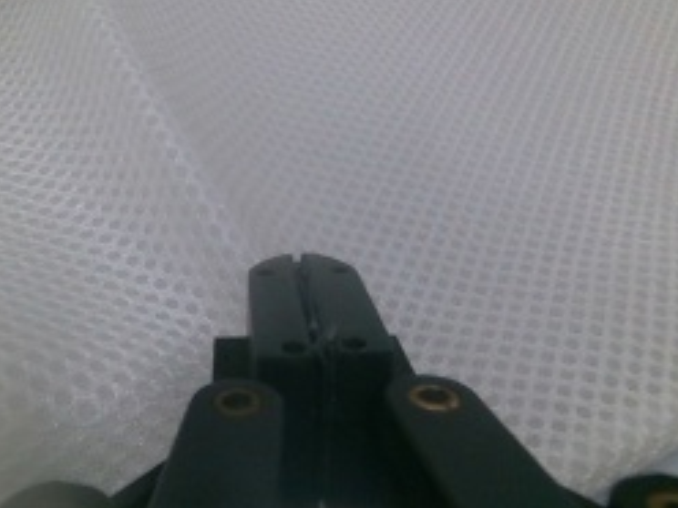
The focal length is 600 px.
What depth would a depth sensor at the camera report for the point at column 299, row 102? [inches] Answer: 7.2
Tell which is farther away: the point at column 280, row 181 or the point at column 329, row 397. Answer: point at column 280, row 181
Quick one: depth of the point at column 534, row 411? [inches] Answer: 4.9
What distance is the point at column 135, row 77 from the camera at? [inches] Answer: 6.7
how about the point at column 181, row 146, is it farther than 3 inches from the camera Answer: yes
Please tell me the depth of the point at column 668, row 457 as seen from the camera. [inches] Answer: 4.7
